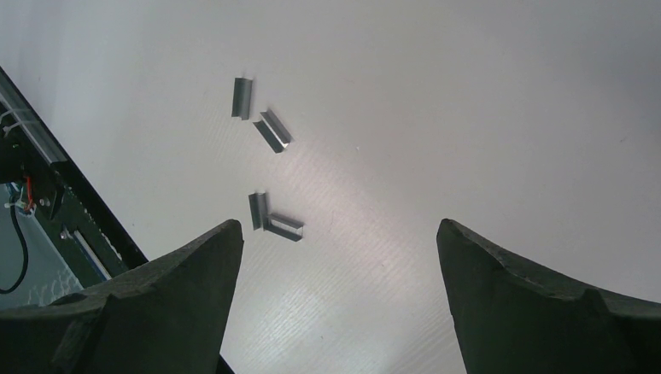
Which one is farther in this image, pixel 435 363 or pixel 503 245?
pixel 435 363

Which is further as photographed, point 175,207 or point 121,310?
point 175,207

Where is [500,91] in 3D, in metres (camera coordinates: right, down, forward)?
(0.102, -0.057, 0.216)

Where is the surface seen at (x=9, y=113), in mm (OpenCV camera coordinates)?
(-455, -105, 533)

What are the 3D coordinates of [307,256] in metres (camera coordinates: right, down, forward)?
(-0.020, 0.060, 0.321)

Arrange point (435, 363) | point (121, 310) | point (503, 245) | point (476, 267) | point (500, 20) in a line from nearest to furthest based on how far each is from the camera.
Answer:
1. point (121, 310)
2. point (476, 267)
3. point (500, 20)
4. point (503, 245)
5. point (435, 363)

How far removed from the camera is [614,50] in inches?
7.25

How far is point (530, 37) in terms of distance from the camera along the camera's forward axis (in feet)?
0.663

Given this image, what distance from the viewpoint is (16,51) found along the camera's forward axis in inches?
20.21

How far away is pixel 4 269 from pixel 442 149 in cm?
82.5

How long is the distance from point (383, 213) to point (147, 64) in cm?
28.9

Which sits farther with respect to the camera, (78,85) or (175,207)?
(78,85)

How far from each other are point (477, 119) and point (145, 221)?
38.3 centimetres

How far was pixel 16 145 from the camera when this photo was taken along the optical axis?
53.2 centimetres

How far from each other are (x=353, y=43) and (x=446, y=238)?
0.572 feet

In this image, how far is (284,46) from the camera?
0.289m

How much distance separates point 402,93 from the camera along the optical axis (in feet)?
0.813

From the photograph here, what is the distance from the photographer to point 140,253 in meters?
0.462

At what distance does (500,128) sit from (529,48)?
4.8cm

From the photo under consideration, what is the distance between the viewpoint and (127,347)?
7.0 cm

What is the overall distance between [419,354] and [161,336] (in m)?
0.245

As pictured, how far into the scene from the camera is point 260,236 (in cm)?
34.5

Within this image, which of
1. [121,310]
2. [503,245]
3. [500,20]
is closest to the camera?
[121,310]
